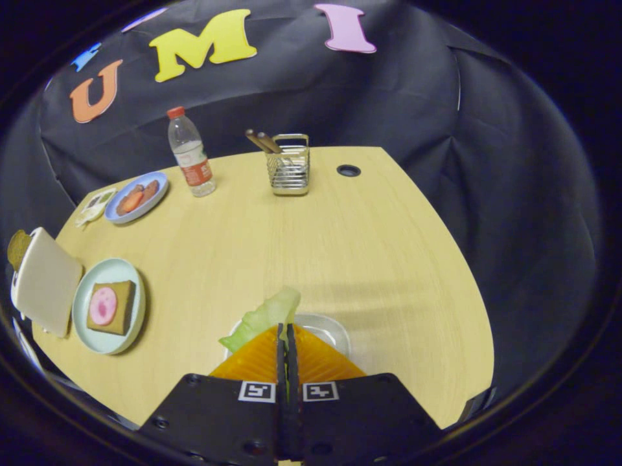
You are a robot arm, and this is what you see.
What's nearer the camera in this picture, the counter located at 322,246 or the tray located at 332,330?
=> The tray
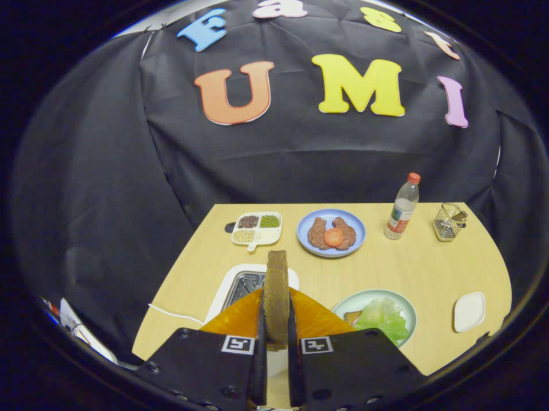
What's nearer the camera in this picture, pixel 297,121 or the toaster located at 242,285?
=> The toaster located at 242,285
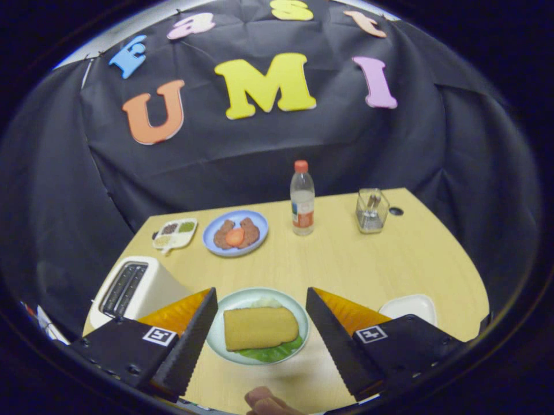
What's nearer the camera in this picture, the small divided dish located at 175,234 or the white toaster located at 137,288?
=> The white toaster
